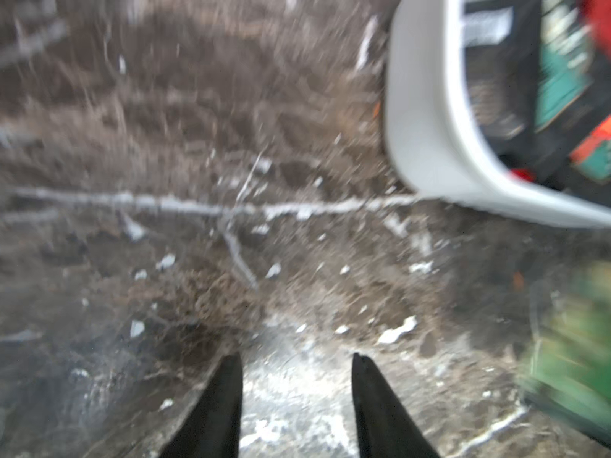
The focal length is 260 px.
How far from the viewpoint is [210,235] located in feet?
0.438

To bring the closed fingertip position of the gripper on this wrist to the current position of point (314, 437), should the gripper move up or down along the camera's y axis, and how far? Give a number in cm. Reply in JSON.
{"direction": "down", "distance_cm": 6.1}

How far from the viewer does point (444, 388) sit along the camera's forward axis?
7.17 inches

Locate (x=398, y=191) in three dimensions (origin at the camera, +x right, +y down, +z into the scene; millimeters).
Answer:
(64, -25, 178)

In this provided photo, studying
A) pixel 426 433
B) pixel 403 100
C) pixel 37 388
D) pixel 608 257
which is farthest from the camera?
pixel 608 257

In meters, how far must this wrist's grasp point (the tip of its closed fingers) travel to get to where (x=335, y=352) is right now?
0.064

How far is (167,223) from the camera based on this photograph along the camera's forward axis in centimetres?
12.7

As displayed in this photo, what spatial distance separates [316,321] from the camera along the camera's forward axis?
0.151 m

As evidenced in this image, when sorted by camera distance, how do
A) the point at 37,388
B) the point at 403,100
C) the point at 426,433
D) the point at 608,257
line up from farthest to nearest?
the point at 608,257, the point at 426,433, the point at 403,100, the point at 37,388

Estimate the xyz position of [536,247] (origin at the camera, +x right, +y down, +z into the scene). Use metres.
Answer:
(0.206, 0.015, 0.230)

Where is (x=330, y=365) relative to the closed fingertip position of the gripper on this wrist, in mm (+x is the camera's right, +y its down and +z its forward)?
(15, 27, 56)

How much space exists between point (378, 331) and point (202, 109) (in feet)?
0.526

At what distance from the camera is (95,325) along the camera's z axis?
11.4cm

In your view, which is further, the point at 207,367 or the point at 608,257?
the point at 608,257

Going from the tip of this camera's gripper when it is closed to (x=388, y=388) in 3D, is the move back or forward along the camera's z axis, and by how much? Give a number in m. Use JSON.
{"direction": "back", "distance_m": 0.020}

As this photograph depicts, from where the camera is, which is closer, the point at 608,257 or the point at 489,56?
the point at 489,56

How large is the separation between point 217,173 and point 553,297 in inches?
11.79

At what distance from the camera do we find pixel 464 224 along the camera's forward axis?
0.656 feet

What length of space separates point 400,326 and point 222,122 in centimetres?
16.1

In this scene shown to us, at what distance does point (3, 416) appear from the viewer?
4.03 inches

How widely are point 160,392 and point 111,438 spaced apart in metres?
0.023

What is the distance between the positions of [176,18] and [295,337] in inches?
6.87

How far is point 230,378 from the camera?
0.267 ft

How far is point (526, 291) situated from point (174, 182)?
0.280m

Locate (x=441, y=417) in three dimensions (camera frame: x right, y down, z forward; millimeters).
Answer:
(93, 121, 179)

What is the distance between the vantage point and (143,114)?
12.6cm

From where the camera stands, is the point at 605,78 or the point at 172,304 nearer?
the point at 172,304
